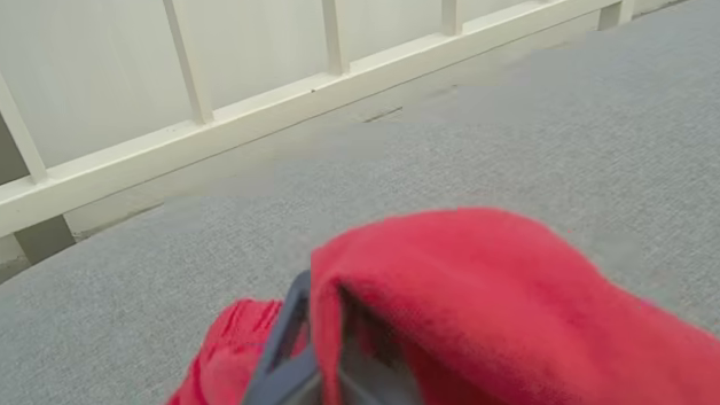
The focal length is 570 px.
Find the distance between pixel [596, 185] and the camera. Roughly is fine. ~27 cm
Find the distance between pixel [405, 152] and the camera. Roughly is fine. ~33 cm
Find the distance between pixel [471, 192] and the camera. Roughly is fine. ~28 cm
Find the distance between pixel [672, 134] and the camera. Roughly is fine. ~30 cm
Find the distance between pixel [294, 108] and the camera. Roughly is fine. ~67 cm
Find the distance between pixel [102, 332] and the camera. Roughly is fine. ~24 cm
